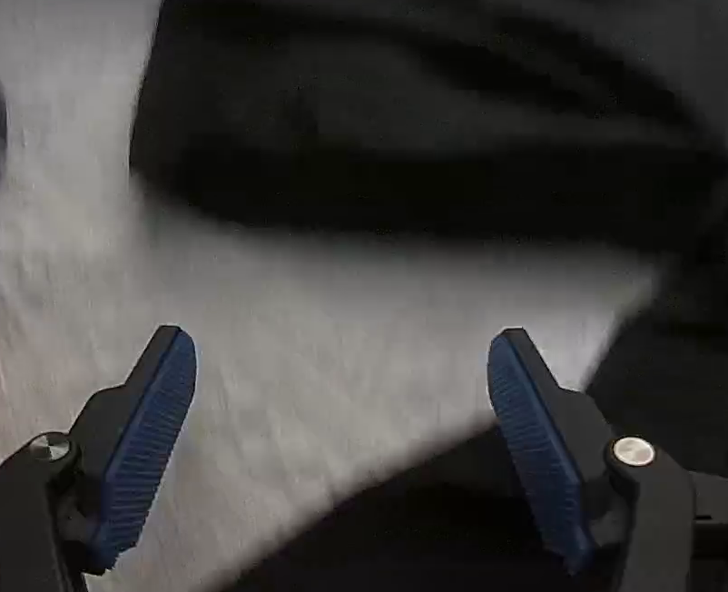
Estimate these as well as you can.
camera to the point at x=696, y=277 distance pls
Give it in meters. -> 0.151 m
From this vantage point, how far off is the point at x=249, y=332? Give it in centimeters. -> 14.3 cm
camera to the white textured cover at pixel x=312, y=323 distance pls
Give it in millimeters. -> 148 mm
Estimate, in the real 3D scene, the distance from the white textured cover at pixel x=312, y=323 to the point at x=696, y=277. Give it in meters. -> 0.116 m
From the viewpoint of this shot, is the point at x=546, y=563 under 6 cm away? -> No
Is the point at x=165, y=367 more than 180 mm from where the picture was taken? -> No
